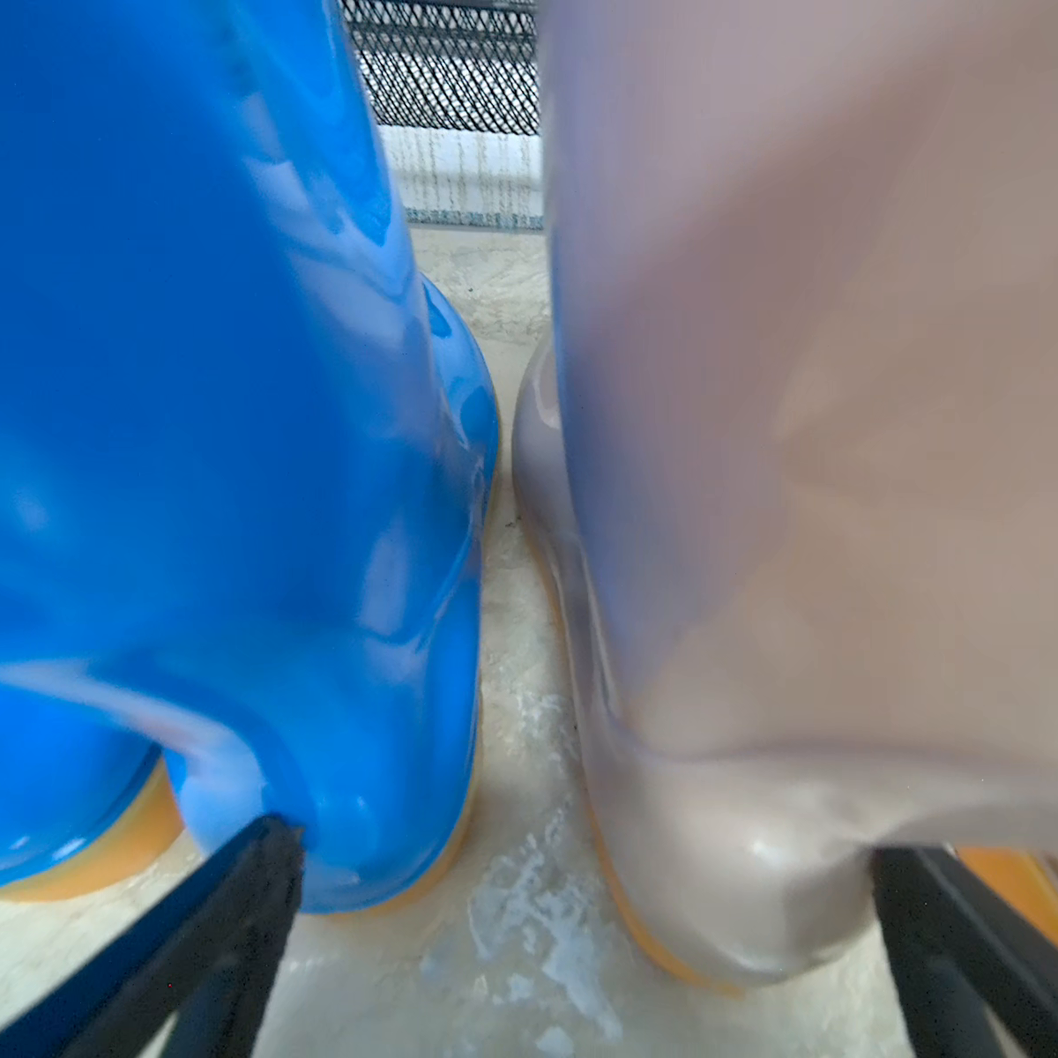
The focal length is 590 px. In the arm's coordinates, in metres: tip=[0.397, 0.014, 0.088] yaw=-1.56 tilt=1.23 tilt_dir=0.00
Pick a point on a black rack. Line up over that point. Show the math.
Black rack: pixel (448, 66)
Going straight down, the gripper lands at: (578, 941)
Offset right in the image ~ -0.084 m
Offset up in the image ~ 0.389 m
Image right, in the arm's axes = (cos(yaw), sin(yaw)) = (cos(-1.56), sin(-1.56)) = (0.011, -1.000)
Image up, in the arm's axes = (-sin(yaw), cos(yaw)) = (1.000, 0.011)
Move = offset right * image right + offset up * image up = -0.084 * (0.011, -1.000) + 0.389 * (1.000, 0.011) = (0.388, 0.088) m
New position = tip + move = (0.397, 0.014) + (0.388, 0.088) = (0.785, 0.102) m
Length of the move = sqrt(0.388**2 + 0.088**2) = 0.398 m
Lined up already (within 0.02 m)? 0.398 >= 0.02, so no
